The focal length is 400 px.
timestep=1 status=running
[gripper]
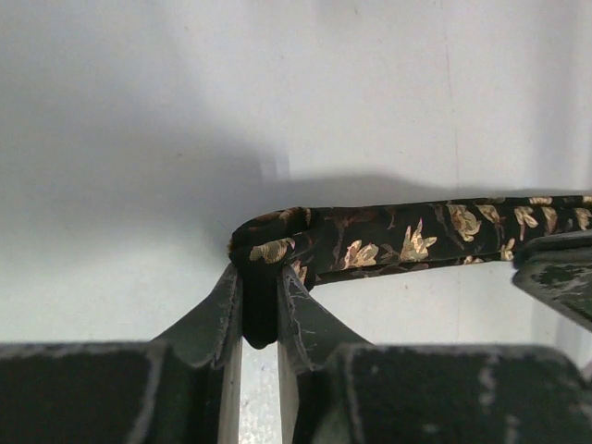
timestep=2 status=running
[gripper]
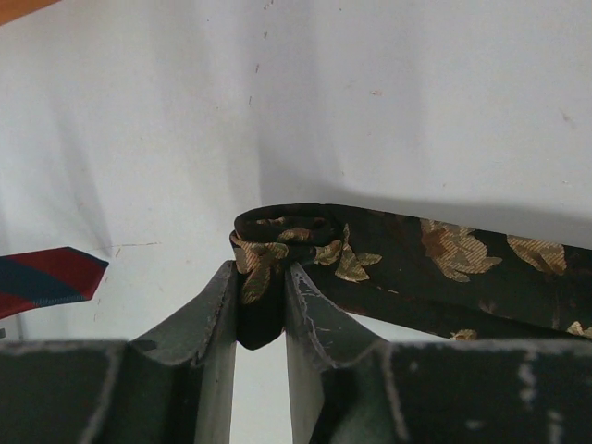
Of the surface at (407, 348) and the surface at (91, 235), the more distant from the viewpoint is the surface at (91, 235).
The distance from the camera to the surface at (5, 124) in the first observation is 11 cm.
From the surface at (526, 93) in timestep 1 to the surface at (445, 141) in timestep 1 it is 10 cm.
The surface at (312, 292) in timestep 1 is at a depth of 20 cm.
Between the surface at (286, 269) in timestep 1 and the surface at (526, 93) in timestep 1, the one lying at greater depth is the surface at (526, 93) in timestep 1.
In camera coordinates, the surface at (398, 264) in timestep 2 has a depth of 17 cm.
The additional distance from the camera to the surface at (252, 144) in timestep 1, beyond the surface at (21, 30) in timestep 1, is 5 cm.
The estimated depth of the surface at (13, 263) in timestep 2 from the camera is 19 cm.
